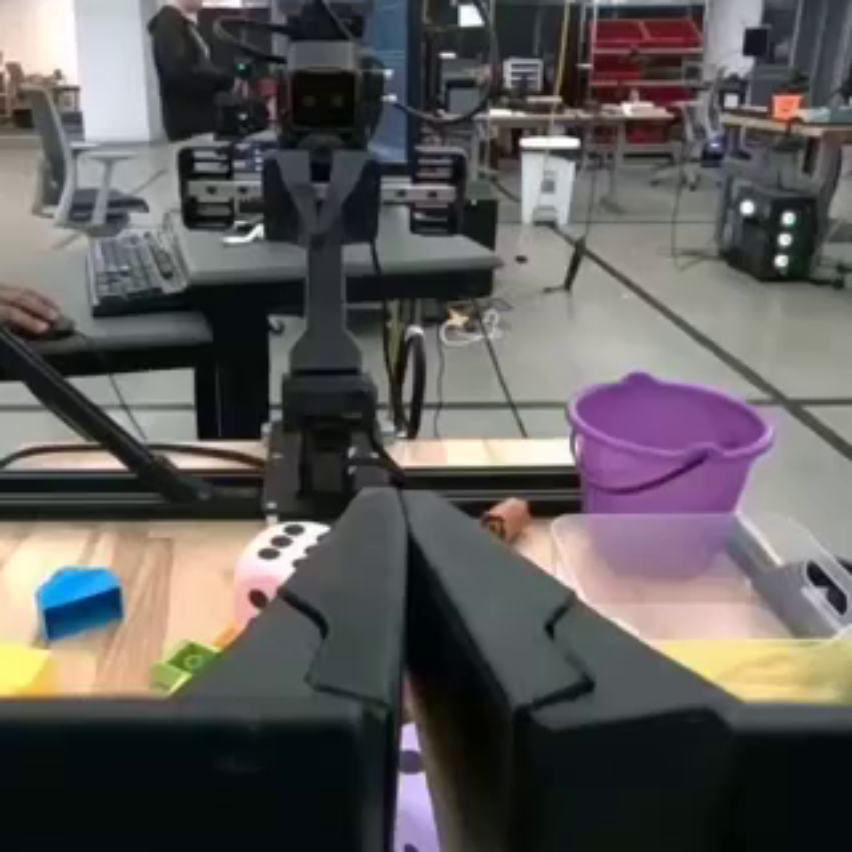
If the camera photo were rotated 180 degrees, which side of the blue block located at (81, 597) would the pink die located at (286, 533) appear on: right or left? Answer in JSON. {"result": "left"}
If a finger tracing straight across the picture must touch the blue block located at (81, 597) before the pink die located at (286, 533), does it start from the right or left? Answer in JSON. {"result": "left"}
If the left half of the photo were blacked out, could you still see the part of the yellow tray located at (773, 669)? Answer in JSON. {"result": "yes"}
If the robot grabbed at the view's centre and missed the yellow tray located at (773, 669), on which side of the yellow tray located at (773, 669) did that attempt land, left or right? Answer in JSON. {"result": "left"}
